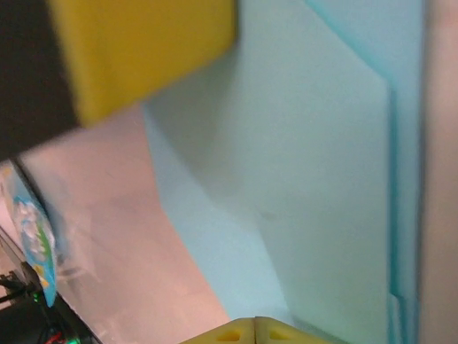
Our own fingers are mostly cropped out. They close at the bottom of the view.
the folded layers at column 324, row 175 left/right of gripper:
Right.
the folded layers at column 324, row 175 above/below tool axis (wrist cam):
Up 4.5cm.
